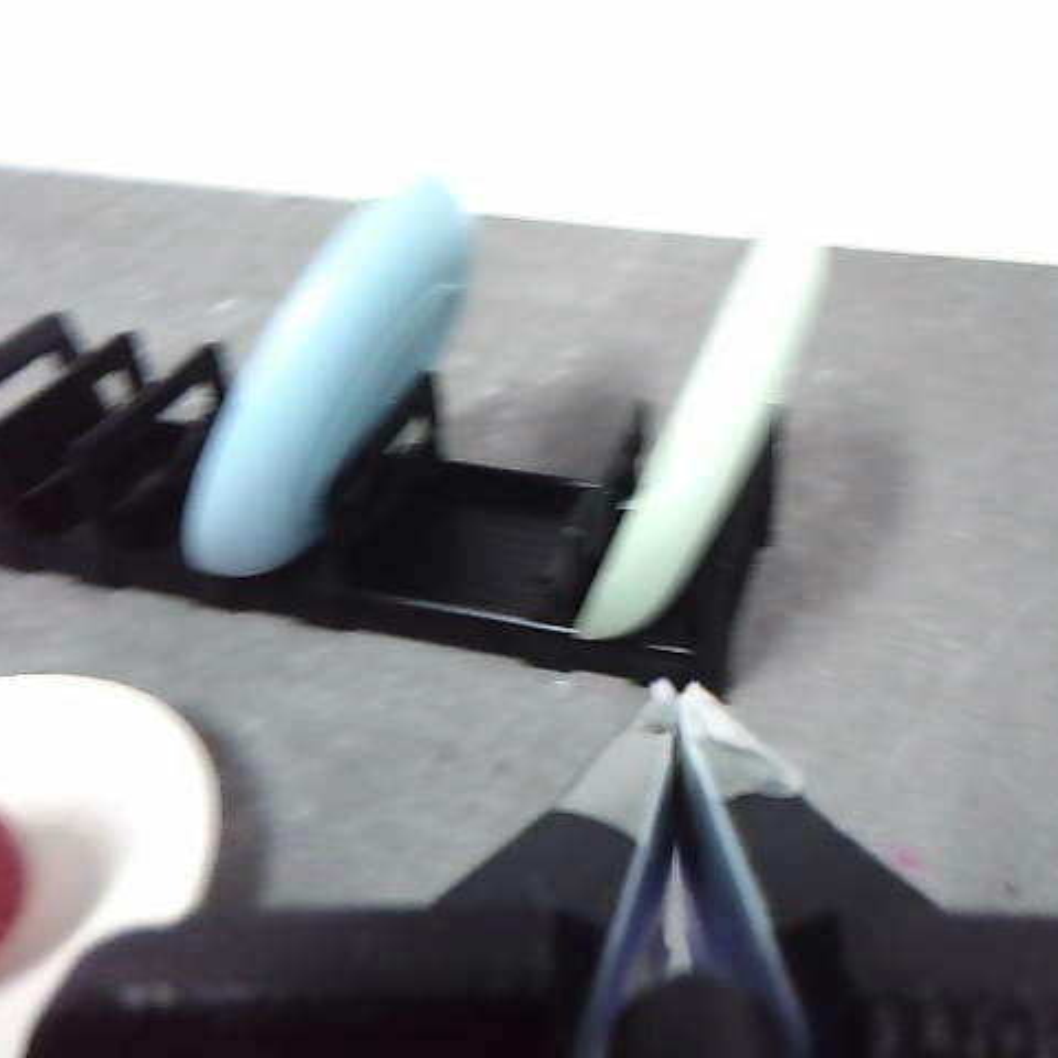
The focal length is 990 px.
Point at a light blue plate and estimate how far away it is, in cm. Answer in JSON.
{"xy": [364, 318], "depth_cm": 36.3}
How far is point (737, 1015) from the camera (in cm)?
8.2
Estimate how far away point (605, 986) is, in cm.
7.8
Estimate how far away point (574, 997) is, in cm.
6.6
